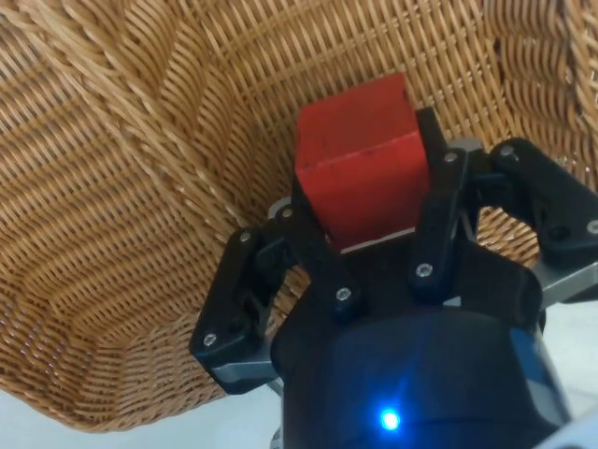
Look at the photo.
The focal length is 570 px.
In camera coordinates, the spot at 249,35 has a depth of 10.7 inches.
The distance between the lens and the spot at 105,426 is 16.1 inches.
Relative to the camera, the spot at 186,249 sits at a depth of 14.6 inches.
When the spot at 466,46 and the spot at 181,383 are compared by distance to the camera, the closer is the spot at 466,46.
